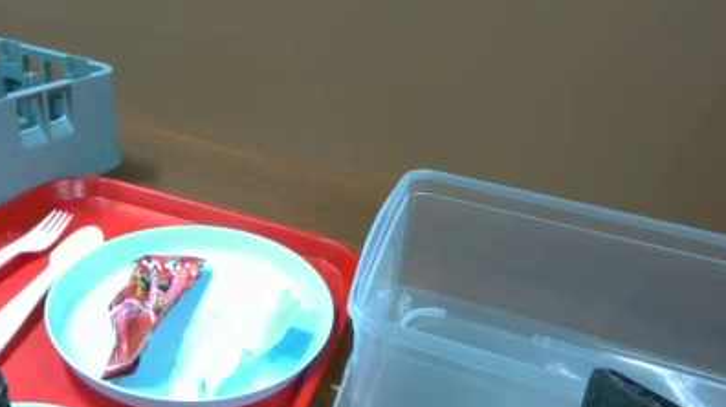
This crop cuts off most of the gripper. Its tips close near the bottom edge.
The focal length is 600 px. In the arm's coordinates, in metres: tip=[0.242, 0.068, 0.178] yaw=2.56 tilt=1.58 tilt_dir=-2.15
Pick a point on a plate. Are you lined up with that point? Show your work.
Plate: at (250, 261)
Going straight down, the gripper lands: below the picture
Error right in the picture: about -0.018 m
Error up in the picture: about 0.319 m
Picture right, in the arm's axes = (cos(yaw), sin(yaw)) = (cos(2.56), sin(2.56)) = (-0.836, 0.549)
Picture up, in the arm's axes = (-sin(yaw), cos(yaw)) = (-0.549, -0.836)
Move = error right * picture right + error up * picture up = -0.018 * (-0.836, 0.549) + 0.319 * (-0.549, -0.836) = (-0.160, -0.277) m
Target = tip + move = (0.242, 0.068) + (-0.160, -0.277) = (0.082, -0.209) m
Length of the move = sqrt((-0.160)^2 + (-0.277)^2) = 0.320 m
Lined up (within 0.02 m)? 0.320 >= 0.02, so no
